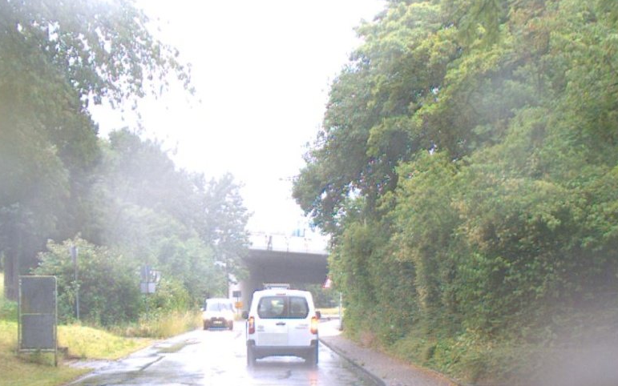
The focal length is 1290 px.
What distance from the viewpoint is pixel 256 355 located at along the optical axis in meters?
31.2

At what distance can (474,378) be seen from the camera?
22.6m

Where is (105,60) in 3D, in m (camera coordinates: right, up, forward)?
(-4.31, 2.67, 27.66)

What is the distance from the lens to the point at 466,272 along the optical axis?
25195 mm

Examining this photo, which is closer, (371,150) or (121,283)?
(371,150)

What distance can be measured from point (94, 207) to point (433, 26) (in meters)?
43.1

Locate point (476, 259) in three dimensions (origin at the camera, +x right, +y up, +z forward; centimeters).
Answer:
(313, -118, 2422)

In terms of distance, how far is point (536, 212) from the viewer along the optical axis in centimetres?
2176

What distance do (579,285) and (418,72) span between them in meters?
11.6

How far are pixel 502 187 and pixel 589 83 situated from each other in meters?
2.31

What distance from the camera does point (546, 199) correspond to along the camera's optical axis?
72.1ft

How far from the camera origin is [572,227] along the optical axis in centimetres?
2243

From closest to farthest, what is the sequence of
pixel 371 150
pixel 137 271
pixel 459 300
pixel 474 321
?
pixel 474 321
pixel 459 300
pixel 371 150
pixel 137 271

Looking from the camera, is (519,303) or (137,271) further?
(137,271)

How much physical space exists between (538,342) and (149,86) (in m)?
9.74

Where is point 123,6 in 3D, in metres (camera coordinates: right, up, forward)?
(-3.82, 3.64, 27.04)

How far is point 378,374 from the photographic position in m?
26.0

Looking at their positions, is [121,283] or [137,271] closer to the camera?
[121,283]

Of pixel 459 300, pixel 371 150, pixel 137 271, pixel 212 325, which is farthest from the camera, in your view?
pixel 212 325

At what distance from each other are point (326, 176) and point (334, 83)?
5553mm

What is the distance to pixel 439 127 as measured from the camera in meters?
31.1

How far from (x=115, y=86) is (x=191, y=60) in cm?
170

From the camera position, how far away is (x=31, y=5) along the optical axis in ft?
71.8
